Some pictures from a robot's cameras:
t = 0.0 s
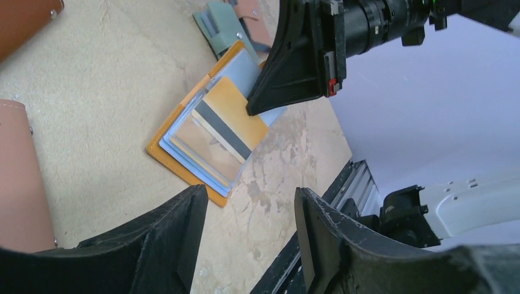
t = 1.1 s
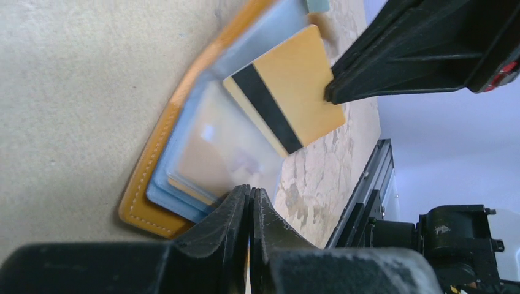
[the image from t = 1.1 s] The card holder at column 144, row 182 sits 11.1 centimeters from the camera.
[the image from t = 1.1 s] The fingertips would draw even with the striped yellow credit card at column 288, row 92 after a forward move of 4.4 centimeters.
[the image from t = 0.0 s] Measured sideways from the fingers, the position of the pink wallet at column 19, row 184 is 13.1 centimeters to the left.
